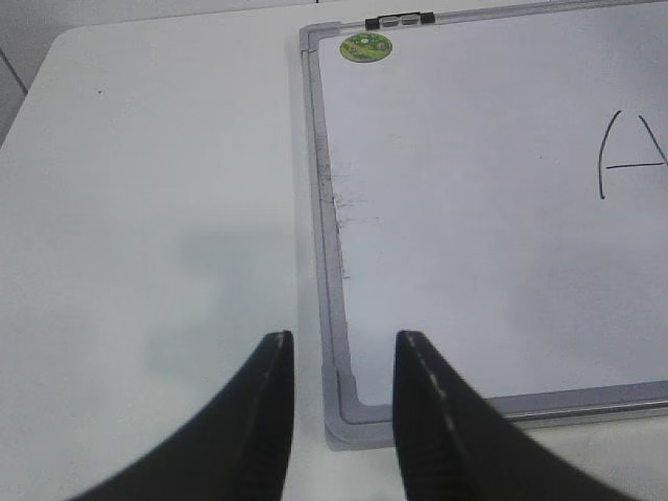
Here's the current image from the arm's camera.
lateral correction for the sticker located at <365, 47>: right
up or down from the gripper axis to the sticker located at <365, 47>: up
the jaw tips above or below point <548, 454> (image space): above
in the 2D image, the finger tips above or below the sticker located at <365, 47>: below
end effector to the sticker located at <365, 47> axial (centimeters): 44.4
